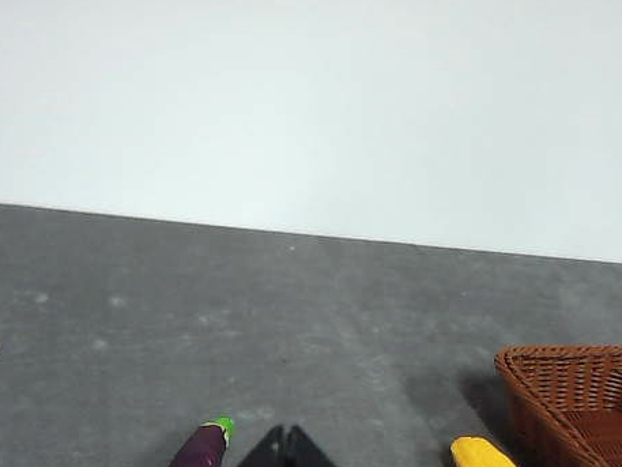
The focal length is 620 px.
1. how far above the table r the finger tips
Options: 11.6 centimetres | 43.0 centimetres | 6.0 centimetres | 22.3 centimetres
22.3 centimetres
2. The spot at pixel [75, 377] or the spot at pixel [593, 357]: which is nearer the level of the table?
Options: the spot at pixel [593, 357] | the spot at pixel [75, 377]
the spot at pixel [75, 377]
